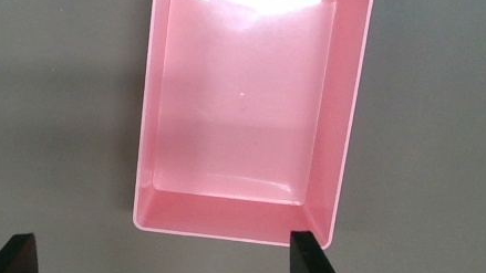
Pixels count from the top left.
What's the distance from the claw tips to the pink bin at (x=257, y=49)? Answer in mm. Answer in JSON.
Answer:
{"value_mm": 438}
